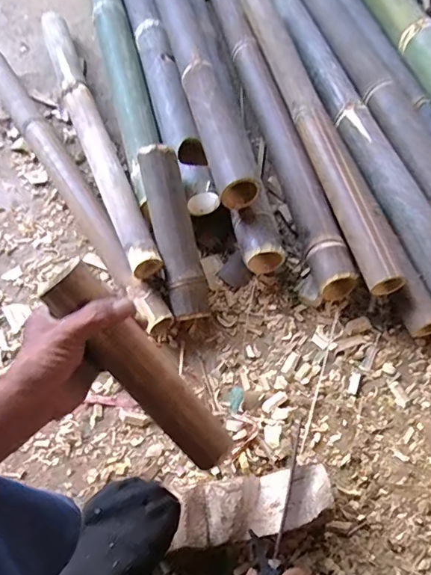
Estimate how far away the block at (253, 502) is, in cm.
59.0
